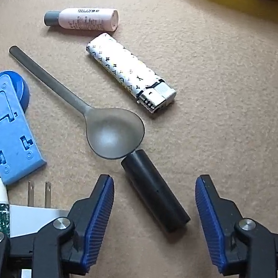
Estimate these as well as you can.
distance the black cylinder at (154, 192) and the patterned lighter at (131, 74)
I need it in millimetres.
83 millimetres.
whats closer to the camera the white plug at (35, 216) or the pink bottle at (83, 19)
The white plug.
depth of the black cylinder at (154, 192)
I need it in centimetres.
12.4 centimetres.
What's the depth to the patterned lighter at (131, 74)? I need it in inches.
6.3 inches.
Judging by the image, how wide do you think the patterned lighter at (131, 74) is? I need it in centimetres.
2.3 centimetres.
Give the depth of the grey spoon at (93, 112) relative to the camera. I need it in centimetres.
14.9 centimetres.
